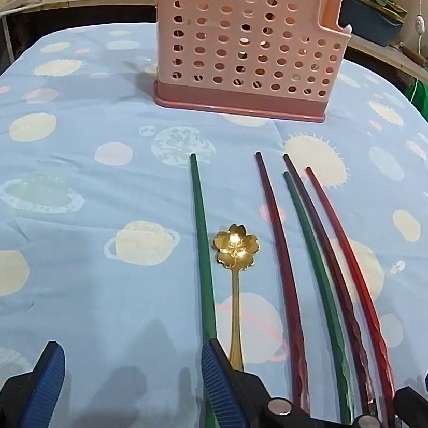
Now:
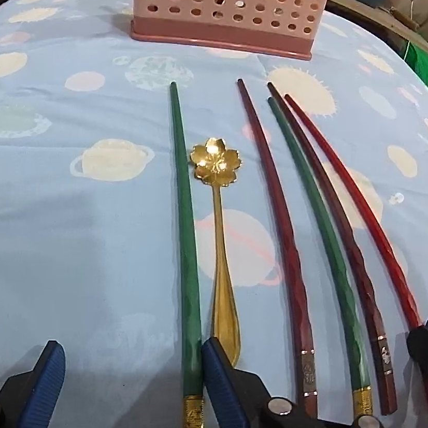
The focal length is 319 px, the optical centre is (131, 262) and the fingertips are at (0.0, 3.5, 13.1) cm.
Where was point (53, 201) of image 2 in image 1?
[90, 283]
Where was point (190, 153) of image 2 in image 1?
[213, 237]
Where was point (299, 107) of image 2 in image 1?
[312, 180]
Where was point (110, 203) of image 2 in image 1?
[141, 288]
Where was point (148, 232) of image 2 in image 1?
[175, 315]
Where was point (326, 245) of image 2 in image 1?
[328, 320]
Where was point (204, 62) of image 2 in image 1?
[225, 133]
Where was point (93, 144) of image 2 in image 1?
[124, 225]
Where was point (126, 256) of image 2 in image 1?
[155, 337]
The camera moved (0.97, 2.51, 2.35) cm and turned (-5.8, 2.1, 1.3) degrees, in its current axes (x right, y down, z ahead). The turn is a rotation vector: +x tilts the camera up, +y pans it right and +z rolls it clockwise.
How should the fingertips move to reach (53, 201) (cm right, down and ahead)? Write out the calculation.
In image 1: (90, 283)
Lens distortion: small
Corrected for the turn = (90, 283) rotated by (5.8, -2.1, -1.3) degrees = (78, 252)
Parallax in y = 252 - 201 = 51 px
Pixels from centre = 252 - 262 = -10 px
Depth = (focal length * move down - pixels from centre * move ahead) / parallax = (319 * 2.51 - (-10) * 2.35) / 51 = (800.69 - (-23.5)) / 51 = 824.19 / 51 = 16.2 cm
Right of the camera ≈ -4.1 cm
Down from the camera ≈ -3.2 cm
Offset = (right, down, depth) - fingertips = (-4.1, -3.2, 16.2) - (0.0, 3.5, 13.1) = (-4.1, -6.7, 3.1) cm
Would closing now pinch that exact spot? no
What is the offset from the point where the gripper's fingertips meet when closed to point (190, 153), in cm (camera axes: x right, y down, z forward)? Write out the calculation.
In image 1: (213, 237)
Lens distortion: too large to triangulate
Depth by eye ≈ 17.2 cm
Right of the camera ≈ 3.3 cm
Down from the camera ≈ -6.2 cm
Offset = (right, down, depth) - fingertips = (3.3, -6.2, 17.2) - (0.0, 3.5, 13.1) = (3.3, -9.7, 4.1) cm
Would closing now pinch that exact spot? no
